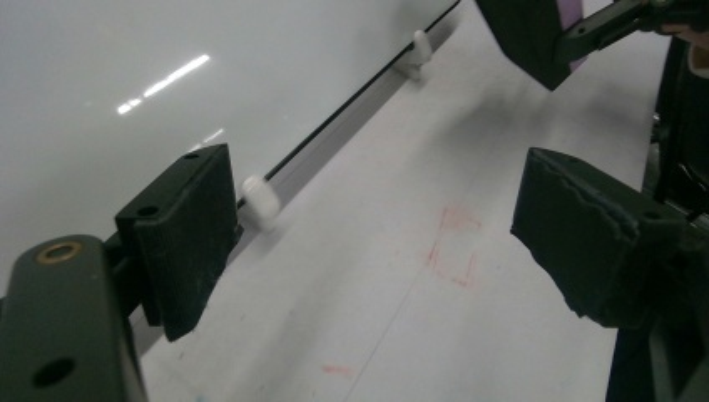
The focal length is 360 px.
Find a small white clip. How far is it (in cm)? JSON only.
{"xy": [260, 210], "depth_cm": 16.8}
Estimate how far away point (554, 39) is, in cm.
19.5
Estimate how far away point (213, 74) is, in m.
0.151
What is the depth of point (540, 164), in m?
0.090
